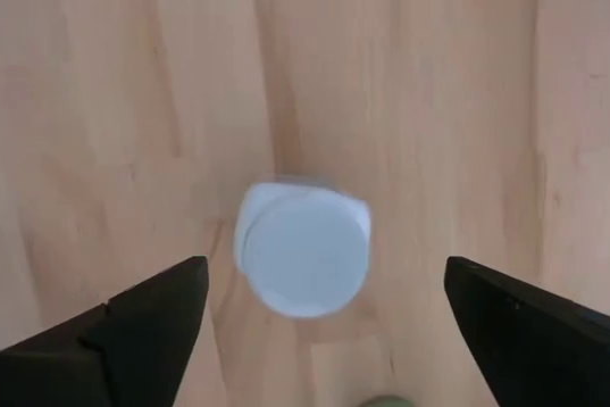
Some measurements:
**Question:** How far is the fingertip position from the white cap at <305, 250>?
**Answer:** approximately 1.0cm

